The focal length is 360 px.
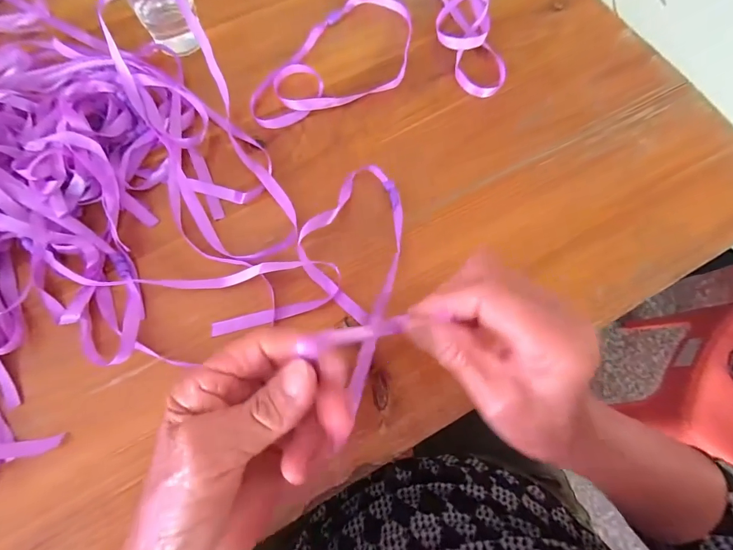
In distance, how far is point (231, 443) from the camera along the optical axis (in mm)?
151

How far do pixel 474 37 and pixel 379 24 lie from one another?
9.8 cm

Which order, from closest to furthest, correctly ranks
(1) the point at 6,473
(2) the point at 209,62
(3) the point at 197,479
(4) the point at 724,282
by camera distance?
(3) the point at 197,479, (1) the point at 6,473, (2) the point at 209,62, (4) the point at 724,282

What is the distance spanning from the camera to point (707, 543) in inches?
8.69

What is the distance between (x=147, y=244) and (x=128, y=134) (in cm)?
9.7

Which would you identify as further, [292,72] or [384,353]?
[292,72]

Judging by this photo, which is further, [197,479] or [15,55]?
[15,55]

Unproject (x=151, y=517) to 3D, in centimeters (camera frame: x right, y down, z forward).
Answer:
(-8.8, 9.8, 14.7)

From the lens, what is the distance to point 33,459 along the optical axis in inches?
9.64

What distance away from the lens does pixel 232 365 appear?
0.17 m

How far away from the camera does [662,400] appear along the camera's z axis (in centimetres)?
77.0

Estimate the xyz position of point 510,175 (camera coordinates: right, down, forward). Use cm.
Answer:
(12.5, -8.8, 32.0)

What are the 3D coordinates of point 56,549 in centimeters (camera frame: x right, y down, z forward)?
(-20.7, 18.3, 24.1)

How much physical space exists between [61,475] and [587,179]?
0.46 meters

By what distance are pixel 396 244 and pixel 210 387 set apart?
176 millimetres

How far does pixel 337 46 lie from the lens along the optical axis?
0.37 metres

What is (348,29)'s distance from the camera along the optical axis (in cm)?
36.7

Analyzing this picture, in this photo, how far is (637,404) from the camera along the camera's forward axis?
820mm

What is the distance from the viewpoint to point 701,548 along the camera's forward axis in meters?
0.22

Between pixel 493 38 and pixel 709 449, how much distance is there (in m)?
0.77

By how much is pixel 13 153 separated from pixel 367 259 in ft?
0.97

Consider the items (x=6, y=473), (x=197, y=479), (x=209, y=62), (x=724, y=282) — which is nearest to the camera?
(x=197, y=479)

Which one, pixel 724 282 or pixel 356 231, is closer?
pixel 356 231
